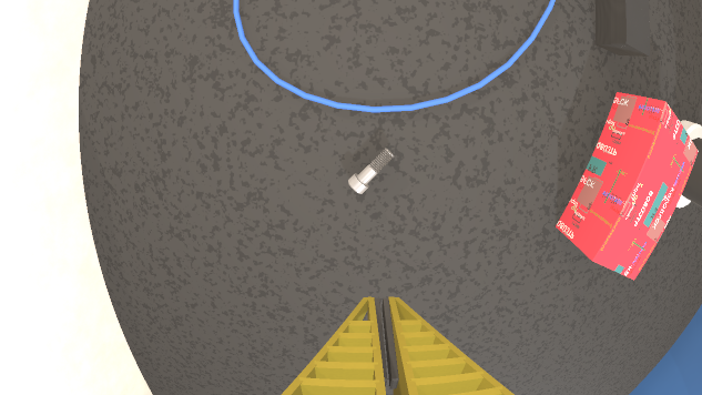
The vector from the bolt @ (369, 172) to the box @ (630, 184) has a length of 179 millimeters.
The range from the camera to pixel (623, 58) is 145 millimeters.
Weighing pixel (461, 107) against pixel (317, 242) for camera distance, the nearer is pixel (461, 107).
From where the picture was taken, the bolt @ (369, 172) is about 179 millimeters away.
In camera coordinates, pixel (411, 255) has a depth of 213 millimeters.
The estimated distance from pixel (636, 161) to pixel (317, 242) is 235 millimeters.
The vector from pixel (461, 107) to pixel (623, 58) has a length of 158 millimeters.
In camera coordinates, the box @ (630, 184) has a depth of 134 millimeters.
